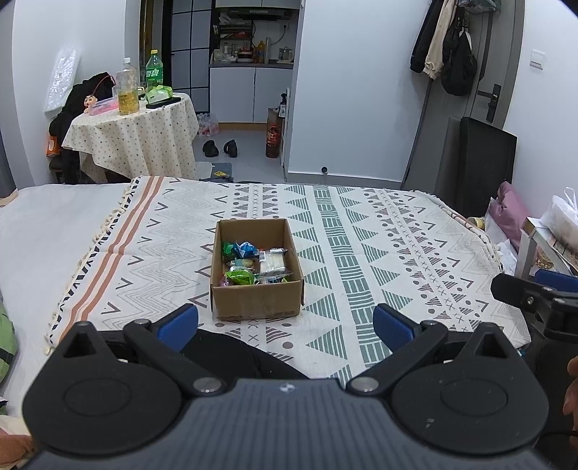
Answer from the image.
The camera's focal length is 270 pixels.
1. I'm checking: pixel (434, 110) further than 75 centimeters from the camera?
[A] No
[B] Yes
[B]
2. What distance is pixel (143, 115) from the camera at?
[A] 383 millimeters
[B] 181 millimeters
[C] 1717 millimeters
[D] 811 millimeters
[D]
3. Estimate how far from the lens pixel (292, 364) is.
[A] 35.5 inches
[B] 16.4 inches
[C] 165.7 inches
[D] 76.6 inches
[B]
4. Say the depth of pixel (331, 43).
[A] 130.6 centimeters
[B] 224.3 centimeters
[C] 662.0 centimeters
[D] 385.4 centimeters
[A]
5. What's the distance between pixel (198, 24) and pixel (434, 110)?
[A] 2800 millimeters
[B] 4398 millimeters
[A]
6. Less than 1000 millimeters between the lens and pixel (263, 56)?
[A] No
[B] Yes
[A]
